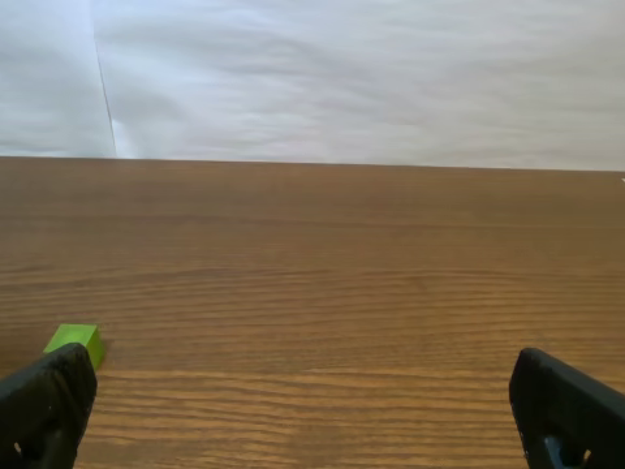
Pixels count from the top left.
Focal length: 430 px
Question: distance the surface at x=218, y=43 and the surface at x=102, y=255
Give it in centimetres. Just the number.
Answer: 31

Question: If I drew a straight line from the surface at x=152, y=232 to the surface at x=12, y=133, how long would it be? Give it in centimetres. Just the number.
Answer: 32

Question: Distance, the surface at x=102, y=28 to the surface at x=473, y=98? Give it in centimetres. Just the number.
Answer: 50

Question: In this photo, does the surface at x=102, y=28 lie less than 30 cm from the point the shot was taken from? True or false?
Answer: False.

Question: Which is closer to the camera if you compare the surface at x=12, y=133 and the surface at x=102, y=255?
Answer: surface at x=102, y=255

